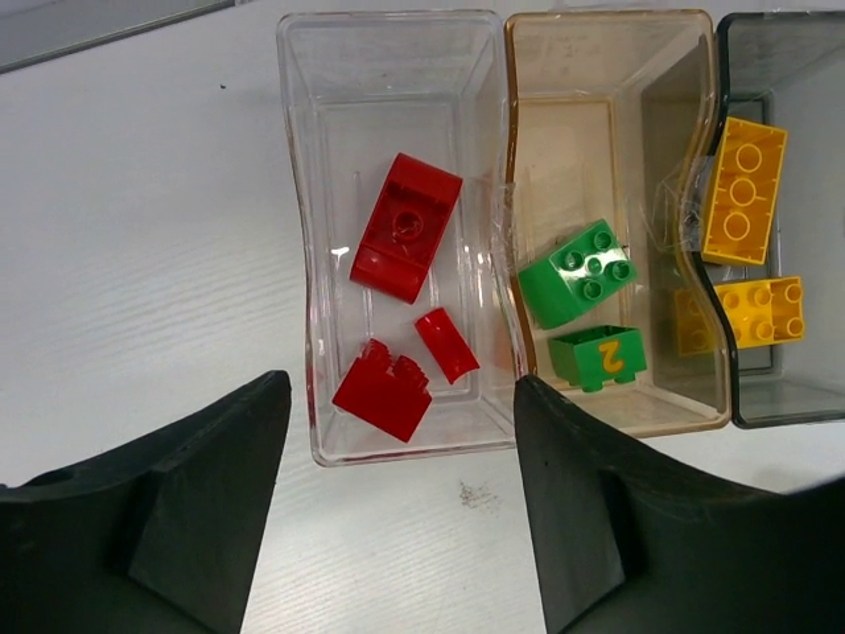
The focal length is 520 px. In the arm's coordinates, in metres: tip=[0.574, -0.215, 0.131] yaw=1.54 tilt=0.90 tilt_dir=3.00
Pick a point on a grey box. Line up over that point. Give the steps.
Grey box: pixel (792, 66)
Going straight down, the gripper lands at: (388, 373)
Error right in the image ≈ 0.187 m
Error up in the image ≈ 0.138 m
Image right, in the arm's axes = (cos(yaw), sin(yaw)) = (cos(1.54), sin(1.54)) = (0.031, 1.000)
Image up, in the arm's axes = (-sin(yaw), cos(yaw)) = (-1.000, 0.031)
Move = error right × image right + error up × image up = 0.187 × (0.031, 1.000) + 0.138 × (-1.000, 0.031) = (-0.132, 0.191) m
New position = tip + move = (0.574, -0.215) + (-0.132, 0.191) = (0.442, -0.024) m
Distance to move = √((-0.132)² + 0.191²) = 0.232 m
Lined up before the move (within 0.02 m)? 0.232 ≥ 0.02, so no
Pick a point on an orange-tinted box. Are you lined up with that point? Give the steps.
Orange-tinted box: pixel (568, 145)
Going straight down, the gripper lands at: (388, 373)
Error right in the image ≈ 0.091 m
Error up in the image ≈ 0.106 m
Image right, in the arm's axes = (cos(yaw), sin(yaw)) = (cos(1.54), sin(1.54)) = (0.031, 1.000)
Image up, in the arm's axes = (-sin(yaw), cos(yaw)) = (-1.000, 0.031)
Move = error right × image right + error up × image up = 0.091 × (0.031, 1.000) + 0.106 × (-1.000, 0.031) = (-0.103, 0.094) m
New position = tip + move = (0.574, -0.215) + (-0.103, 0.094) = (0.471, -0.121) m
Distance to move = √((-0.103)² + 0.094²) = 0.139 m
Lined up (within 0.02 m)? 0.139 ≥ 0.02, so no
